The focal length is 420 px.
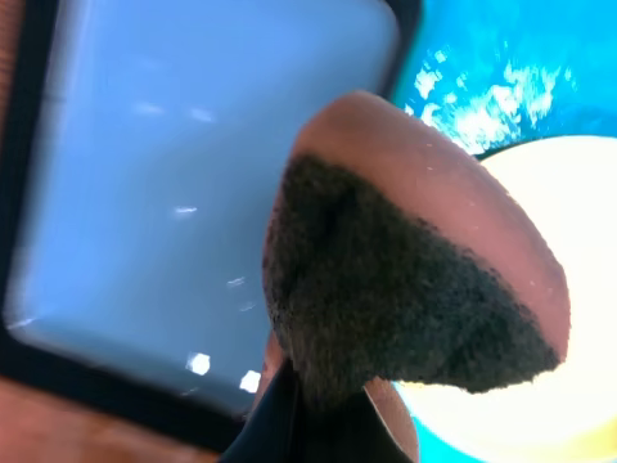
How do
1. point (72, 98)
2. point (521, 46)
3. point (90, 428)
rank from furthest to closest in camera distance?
point (90, 428) → point (72, 98) → point (521, 46)

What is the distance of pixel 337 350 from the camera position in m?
0.076

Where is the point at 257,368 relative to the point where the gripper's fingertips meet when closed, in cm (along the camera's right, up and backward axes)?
(-3.2, -5.1, -16.3)

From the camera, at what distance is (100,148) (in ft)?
0.794

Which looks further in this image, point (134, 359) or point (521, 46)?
point (134, 359)

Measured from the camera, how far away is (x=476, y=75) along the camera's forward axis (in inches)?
8.49

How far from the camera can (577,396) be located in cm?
24.2

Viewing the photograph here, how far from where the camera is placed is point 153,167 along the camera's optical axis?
9.46 inches

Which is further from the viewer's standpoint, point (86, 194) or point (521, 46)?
point (86, 194)

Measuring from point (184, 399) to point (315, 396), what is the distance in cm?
22.5

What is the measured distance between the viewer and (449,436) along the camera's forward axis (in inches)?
9.82

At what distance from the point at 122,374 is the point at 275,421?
0.793ft

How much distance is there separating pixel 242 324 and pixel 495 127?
182mm

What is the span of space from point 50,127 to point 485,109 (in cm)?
24.3

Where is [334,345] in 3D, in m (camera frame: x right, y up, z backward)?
(0.005, -0.021, -0.076)

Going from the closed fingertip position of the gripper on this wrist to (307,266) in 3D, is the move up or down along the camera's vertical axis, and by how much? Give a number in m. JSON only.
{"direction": "up", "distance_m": 0.027}

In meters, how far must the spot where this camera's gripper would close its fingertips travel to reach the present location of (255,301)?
0.158

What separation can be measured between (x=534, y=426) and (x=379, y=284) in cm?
23.7

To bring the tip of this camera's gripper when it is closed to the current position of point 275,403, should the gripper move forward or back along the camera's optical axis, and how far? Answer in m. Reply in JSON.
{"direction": "back", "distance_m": 0.024}

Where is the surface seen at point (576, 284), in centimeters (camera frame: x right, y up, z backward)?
(14.9, -3.0, -22.8)

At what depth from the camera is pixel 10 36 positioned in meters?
0.237

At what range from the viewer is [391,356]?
3.02 inches

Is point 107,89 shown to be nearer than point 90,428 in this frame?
Yes

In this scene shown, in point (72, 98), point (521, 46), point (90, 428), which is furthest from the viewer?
point (90, 428)

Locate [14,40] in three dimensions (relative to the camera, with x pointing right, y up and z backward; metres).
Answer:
(-0.165, 0.107, -0.235)

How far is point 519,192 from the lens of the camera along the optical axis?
8.69 inches
